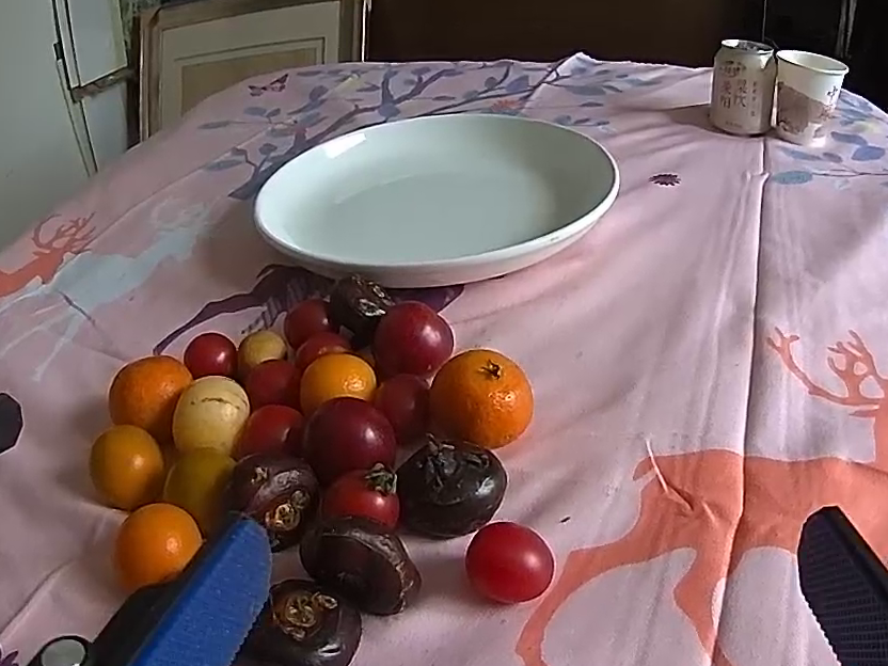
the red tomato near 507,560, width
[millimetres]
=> 31
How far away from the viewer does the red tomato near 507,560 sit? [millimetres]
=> 218
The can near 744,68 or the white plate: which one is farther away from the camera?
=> can
